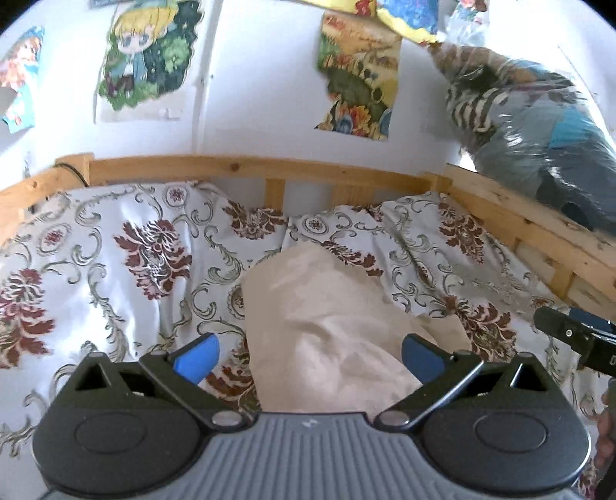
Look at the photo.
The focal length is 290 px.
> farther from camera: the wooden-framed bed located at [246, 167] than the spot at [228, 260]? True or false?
true
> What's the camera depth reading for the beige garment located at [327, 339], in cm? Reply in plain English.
The beige garment located at [327, 339] lies at roughly 30.0 centimeters from the camera.
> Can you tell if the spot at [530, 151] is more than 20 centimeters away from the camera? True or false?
true
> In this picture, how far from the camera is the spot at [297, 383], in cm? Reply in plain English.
The distance from the camera to the spot at [297, 383] is 25.3 centimeters.
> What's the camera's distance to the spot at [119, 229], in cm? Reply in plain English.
The distance from the camera to the spot at [119, 229] is 40.1 centimeters.
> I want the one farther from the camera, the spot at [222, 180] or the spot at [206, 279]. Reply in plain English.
Comparing how far the spot at [222, 180] and the spot at [206, 279] are from the camera, the farther is the spot at [222, 180].
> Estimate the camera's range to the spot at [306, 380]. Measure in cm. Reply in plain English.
In this image, the depth of the spot at [306, 380] is roughly 25.3 centimeters.
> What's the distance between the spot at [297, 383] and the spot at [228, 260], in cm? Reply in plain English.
The actual distance between the spot at [297, 383] and the spot at [228, 260] is close to 34.4 centimeters.
